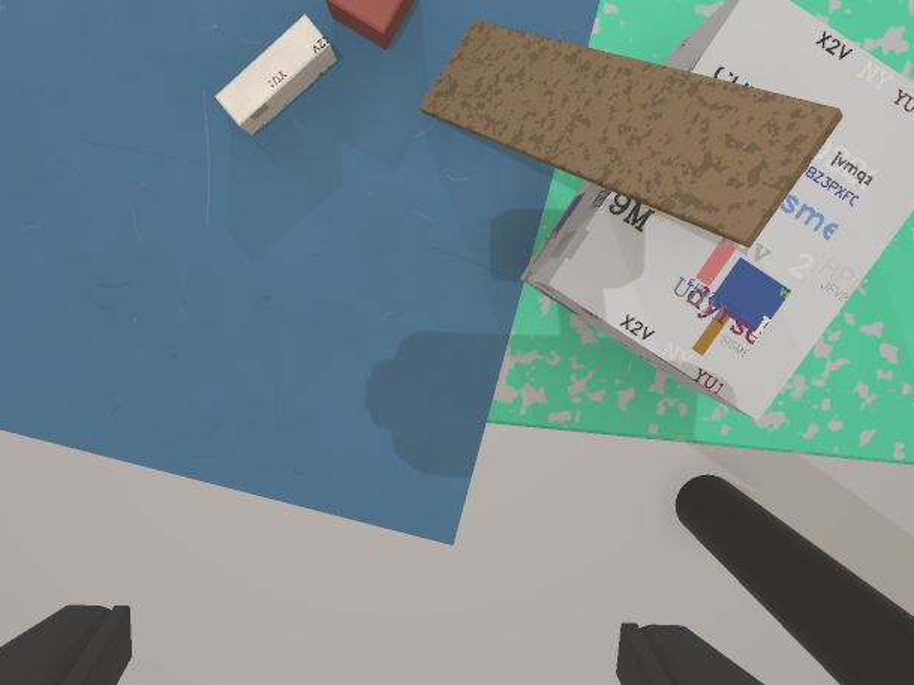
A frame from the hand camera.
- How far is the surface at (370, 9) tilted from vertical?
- 90 degrees
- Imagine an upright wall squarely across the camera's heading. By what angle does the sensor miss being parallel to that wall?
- 84 degrees
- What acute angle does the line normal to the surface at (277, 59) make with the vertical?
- 0 degrees
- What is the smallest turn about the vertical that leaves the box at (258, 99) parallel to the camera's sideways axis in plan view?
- 39 degrees
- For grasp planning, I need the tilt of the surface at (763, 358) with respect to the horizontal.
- 0 degrees
